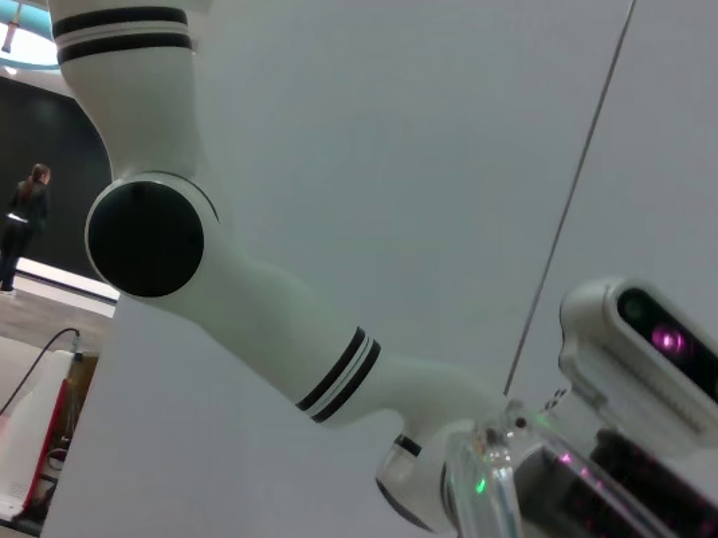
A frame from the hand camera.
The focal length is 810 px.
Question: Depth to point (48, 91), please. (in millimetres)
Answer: It's 4848 millimetres away.

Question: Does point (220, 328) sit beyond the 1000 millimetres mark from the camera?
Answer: no

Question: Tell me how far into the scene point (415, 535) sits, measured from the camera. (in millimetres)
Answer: Approximately 786 millimetres.

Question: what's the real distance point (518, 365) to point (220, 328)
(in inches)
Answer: Roughly 16.3 inches.

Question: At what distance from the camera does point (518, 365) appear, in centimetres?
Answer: Roughly 77.6 centimetres.

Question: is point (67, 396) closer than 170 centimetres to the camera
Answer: no

